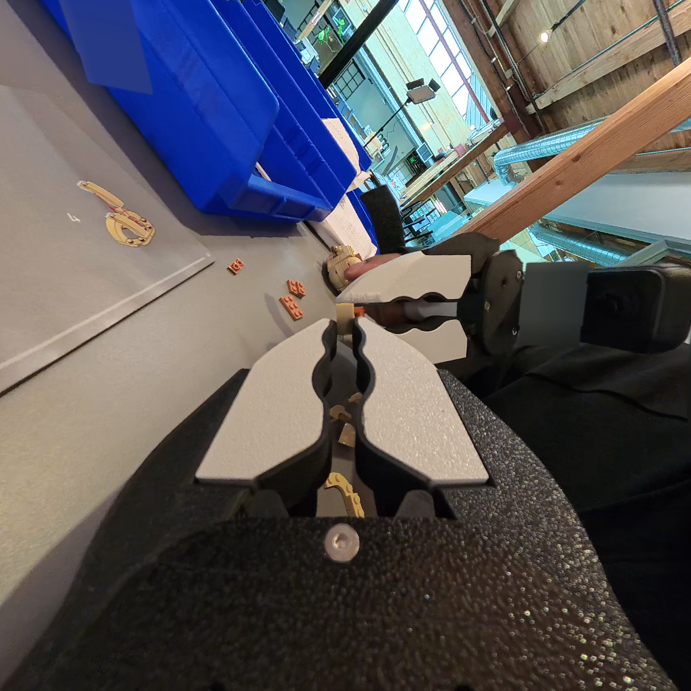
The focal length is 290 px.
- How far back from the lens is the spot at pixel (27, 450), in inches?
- Somewhere near 4 in.
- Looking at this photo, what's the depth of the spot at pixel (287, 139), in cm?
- The depth is 37 cm.
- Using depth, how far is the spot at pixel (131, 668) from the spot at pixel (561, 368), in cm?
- I get 40 cm.
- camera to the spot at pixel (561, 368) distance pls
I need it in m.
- The camera is 0.33 m from the spot at pixel (561, 368).
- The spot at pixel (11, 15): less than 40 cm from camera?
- Yes.
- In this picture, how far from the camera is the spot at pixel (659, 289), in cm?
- Close to 14 cm.
